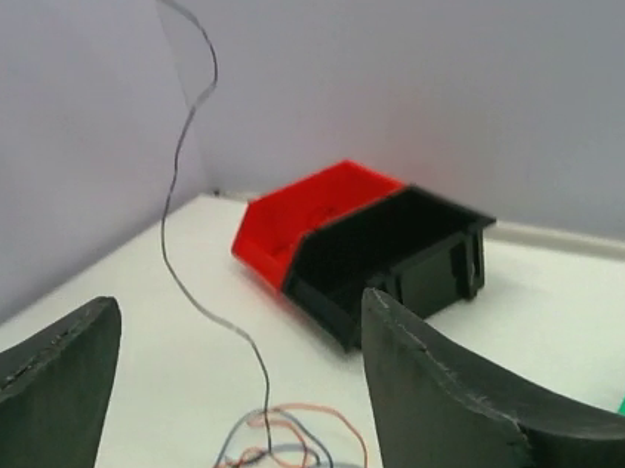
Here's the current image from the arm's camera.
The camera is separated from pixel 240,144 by 0.92 metres.
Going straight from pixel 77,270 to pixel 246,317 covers 0.30 metres.
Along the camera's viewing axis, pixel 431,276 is 0.52 metres out.
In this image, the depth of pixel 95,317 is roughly 0.13 metres.
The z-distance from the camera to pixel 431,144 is 0.71 metres.
